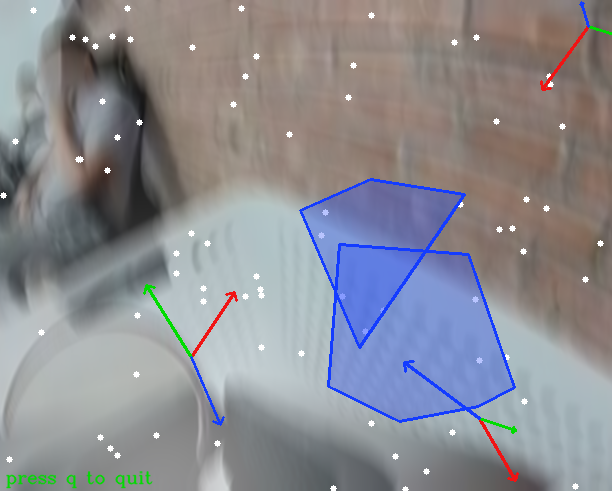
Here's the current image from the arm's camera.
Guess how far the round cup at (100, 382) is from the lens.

10.0 cm

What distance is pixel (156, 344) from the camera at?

10.2 cm

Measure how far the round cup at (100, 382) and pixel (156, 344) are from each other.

3.4 cm

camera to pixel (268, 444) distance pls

8.0 cm

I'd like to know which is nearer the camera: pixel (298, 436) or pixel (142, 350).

pixel (298, 436)

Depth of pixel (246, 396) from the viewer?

9.5 cm

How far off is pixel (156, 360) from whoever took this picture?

10.2 cm

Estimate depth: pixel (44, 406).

8.8 cm

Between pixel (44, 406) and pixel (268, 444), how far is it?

10.0 cm

